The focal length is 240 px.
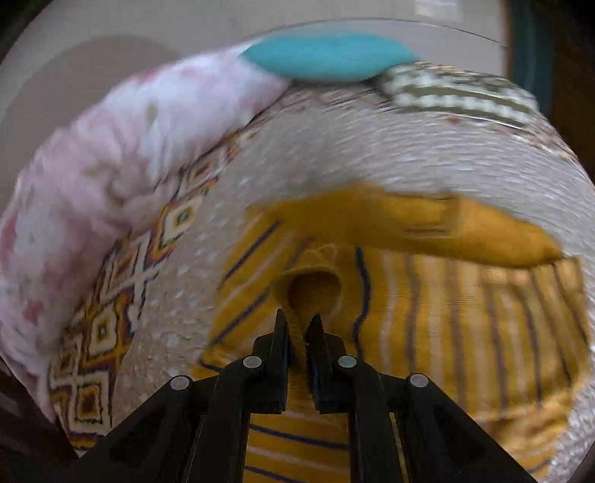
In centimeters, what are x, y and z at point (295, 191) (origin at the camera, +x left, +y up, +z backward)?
(0.3, 7.1, -32.6)

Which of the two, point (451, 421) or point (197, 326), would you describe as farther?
point (197, 326)

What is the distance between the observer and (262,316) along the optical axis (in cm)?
19.8

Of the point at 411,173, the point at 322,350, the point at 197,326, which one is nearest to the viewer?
the point at 322,350

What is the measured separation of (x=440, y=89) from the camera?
1.185ft

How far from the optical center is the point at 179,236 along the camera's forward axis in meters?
0.335

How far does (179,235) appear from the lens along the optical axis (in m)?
0.337

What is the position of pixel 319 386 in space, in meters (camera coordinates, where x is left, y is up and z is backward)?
(-0.008, -0.050, -0.070)

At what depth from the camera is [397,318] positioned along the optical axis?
0.550ft

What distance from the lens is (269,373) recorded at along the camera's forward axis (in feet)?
0.250

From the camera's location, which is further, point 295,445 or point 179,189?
point 179,189

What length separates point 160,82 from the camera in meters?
0.316

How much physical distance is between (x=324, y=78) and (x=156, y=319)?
2.112ft

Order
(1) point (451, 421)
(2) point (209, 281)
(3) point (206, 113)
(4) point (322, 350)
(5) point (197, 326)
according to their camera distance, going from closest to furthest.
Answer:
(1) point (451, 421) → (4) point (322, 350) → (5) point (197, 326) → (2) point (209, 281) → (3) point (206, 113)

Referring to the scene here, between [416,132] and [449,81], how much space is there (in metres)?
0.210

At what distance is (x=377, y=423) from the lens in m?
0.047

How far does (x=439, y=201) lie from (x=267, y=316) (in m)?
0.247

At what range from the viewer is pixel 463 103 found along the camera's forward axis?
1.180 ft

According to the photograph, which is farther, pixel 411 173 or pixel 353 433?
pixel 411 173

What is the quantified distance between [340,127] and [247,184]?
0.220m

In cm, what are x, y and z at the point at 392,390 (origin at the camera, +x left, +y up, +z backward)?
(-3.3, -5.2, -6.5)

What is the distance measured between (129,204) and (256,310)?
30.5cm

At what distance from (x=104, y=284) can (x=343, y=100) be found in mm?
687
